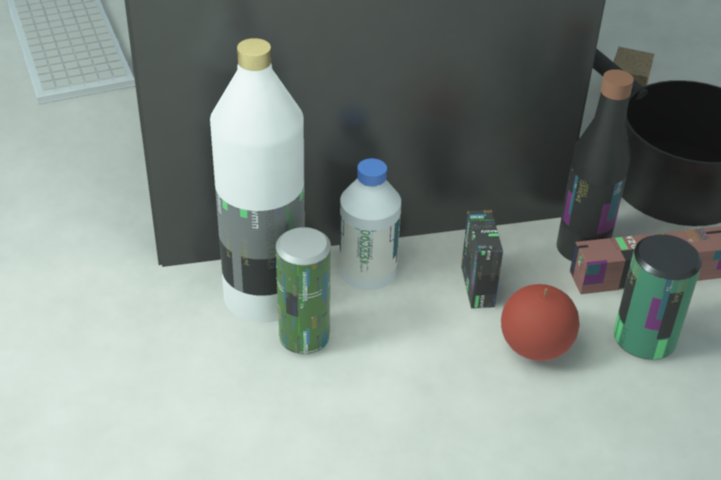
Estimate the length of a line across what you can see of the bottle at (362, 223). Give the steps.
Real size ≈ 6.2 cm
Endpoints: (340, 223), (399, 225)
Size in the image = sqrt((399 - 340)^2 + (225 - 223)^2) = 59 px
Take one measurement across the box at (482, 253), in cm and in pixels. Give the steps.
Real size ≈ 10.6 cm
Endpoints: (476, 307), (487, 210)
Size in the image = sqrt((487 - 476)^2 + (307 - 210)^2) = 98 px
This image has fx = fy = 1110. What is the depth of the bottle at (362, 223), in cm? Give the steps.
Distance from the camera = focal length * real size / size in the image = 1110 * 6.2 / 59 = 116.6 cm
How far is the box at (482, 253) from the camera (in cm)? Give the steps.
Distance from the camera = focal length * real size / size in the image = 1110 * 10.6 / 98 = 120.1 cm
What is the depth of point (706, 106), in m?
1.39
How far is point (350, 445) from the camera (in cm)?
105.9
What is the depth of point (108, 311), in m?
1.18
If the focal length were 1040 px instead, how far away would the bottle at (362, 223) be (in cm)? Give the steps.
Distance from the camera = focal length * real size / size in the image = 1040 * 6.2 / 59 = 109.3 cm
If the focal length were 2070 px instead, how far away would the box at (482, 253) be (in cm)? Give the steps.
Distance from the camera = focal length * real size / size in the image = 2070 * 10.6 / 98 = 223.9 cm
